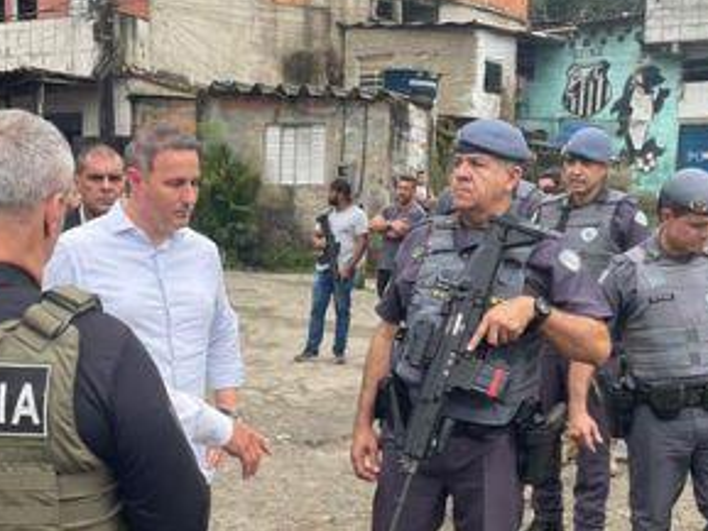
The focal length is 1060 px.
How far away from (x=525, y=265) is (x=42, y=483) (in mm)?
1967

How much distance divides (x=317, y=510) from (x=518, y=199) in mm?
2052

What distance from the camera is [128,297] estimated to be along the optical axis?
3.01 metres

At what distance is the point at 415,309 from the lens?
11.1 ft

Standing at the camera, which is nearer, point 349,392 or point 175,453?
point 175,453

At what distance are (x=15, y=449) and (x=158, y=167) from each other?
1458 millimetres

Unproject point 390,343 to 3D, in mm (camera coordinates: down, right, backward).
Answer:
(270, 124, -3623)

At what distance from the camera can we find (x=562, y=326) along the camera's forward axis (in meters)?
3.18

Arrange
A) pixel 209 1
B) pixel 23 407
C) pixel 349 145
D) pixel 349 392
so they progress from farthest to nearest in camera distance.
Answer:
pixel 209 1 → pixel 349 145 → pixel 349 392 → pixel 23 407

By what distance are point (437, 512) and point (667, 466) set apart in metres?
1.20

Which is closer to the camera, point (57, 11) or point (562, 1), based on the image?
point (57, 11)

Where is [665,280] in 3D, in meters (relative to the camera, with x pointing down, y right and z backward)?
(0.06, 1.23, -4.25)

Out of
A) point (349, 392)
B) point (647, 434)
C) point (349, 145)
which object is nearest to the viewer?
point (647, 434)

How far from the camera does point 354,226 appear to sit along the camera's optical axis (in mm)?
10290

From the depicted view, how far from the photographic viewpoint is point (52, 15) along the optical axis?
90.0 feet

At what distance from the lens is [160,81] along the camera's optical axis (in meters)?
23.4

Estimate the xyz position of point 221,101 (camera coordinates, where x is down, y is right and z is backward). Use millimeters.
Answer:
(-3236, -2630, -21144)

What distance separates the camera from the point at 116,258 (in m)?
3.03

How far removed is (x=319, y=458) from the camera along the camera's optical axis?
6886 millimetres

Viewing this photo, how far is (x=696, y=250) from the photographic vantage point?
4.23 meters

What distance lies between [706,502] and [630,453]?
0.35m

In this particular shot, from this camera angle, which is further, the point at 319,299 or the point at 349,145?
the point at 349,145

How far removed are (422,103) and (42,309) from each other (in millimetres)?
19936
